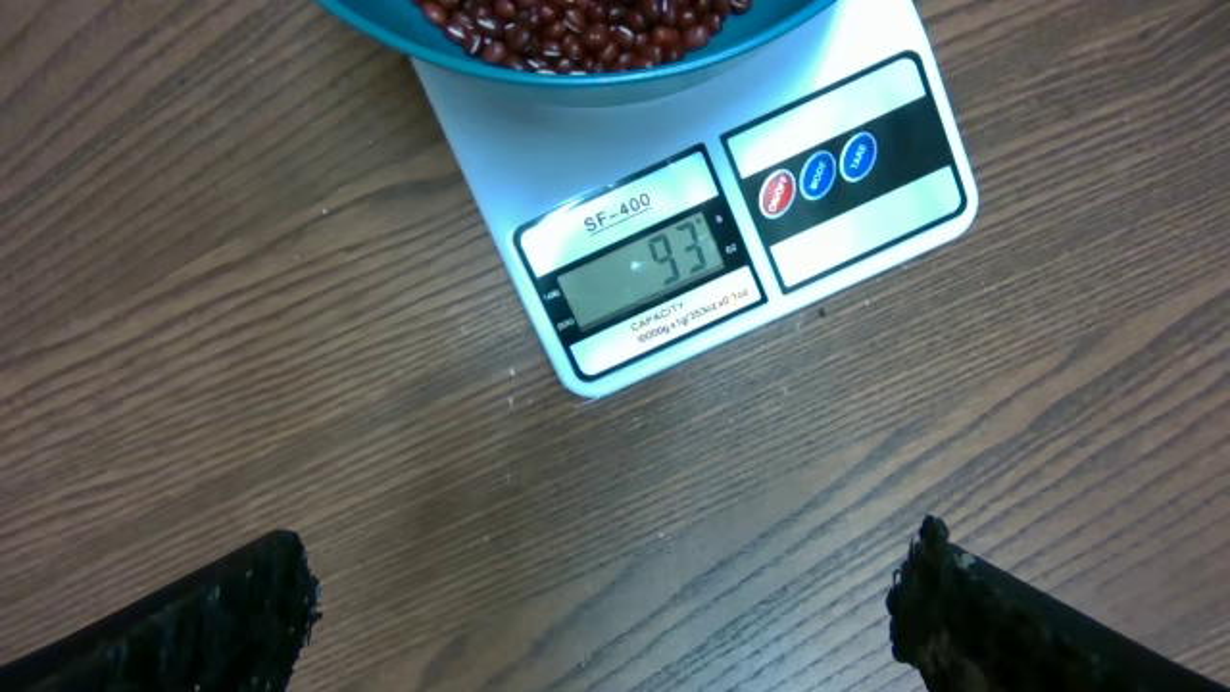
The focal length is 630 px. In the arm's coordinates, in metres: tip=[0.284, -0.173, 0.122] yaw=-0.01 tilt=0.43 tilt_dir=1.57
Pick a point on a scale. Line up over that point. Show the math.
Scale: pixel (688, 210)
Going straight down, the gripper lands at: (616, 432)
Offset right in the picture ~ 0.022 m
Offset up in the picture ~ 0.075 m
Picture right, in the arm's axes = (cos(yaw), sin(yaw)) = (cos(-0.01), sin(-0.01)) = (1.000, -0.010)
Picture up, in the arm's axes = (-sin(yaw), cos(yaw)) = (0.010, 1.000)
Move = offset right * picture right + offset up * picture up = 0.022 * (1.000, -0.010) + 0.075 * (0.010, 1.000) = (0.023, 0.075) m
Target = tip + move = (0.284, -0.173) + (0.023, 0.075) = (0.307, -0.098) m
Length of the move = sqrt(0.023**2 + 0.075**2) = 0.078 m
Lined up before moving (within 0.02 m)? 0.078 >= 0.02, so no
